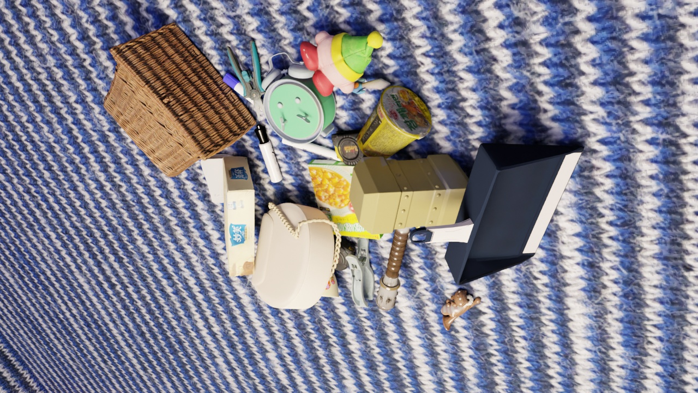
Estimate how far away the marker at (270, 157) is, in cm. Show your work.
Edge pixels: (258, 124), (278, 182)
Actual size across the view ≈ 12.6 cm
Size in pixels = √((278 − 258)² + (182 − 124)²) = 61 px
Focal length ≈ 500 px
Distance = focal length × actual size / size in pixels = 500 × 12.6 / 61 = 103.3 cm
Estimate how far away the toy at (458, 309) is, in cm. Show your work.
Edge pixels: (444, 327), (479, 296)
Actual size across the view ≈ 9.5 cm
Size in pixels = √((479 − 444)² + (327 − 296)²) = 47 px
Distance = focal length × actual size / size in pixels = 500 × 9.5 / 47 = 101.1 cm
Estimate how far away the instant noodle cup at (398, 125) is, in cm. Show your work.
Edge pixels: (362, 127), (431, 126)
Actual size across the view ≈ 11.6 cm
Size in pixels = √((431 − 362)² + (127 − 126)²) = 69 px
Distance = focal length × actual size / size in pixels = 500 × 11.6 / 69 = 84.1 cm
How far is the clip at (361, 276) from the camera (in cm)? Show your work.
Edge pixels: (357, 239), (367, 306)
Actual size across the view ≈ 14.6 cm
Size in pixels = √((367 − 357)² + (306 − 239)²) = 68 px
Distance = focal length × actual size / size in pixels = 500 × 14.6 / 68 = 107.4 cm
